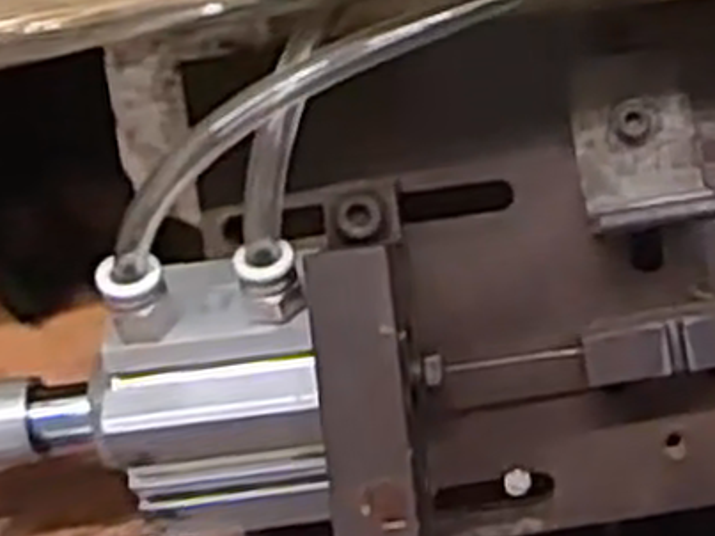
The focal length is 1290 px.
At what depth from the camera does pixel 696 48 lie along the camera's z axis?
363 mm

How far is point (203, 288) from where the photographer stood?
33.0 centimetres

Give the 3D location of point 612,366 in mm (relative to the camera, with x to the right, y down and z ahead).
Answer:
(68, 26, 339)

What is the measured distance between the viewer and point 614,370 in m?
0.338

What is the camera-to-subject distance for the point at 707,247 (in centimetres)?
36.3

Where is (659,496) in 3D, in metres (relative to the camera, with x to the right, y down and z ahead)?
(0.088, 0.066, 0.369)

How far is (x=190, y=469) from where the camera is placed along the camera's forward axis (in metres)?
0.333

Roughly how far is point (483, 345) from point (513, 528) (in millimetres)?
56

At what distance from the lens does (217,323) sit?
1.077 ft

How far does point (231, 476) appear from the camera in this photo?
336 mm

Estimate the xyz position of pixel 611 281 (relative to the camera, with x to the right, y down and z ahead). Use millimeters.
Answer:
(73, 4, 367)

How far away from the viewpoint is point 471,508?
374mm

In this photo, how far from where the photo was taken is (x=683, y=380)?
367 mm

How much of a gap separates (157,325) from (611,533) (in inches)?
14.60
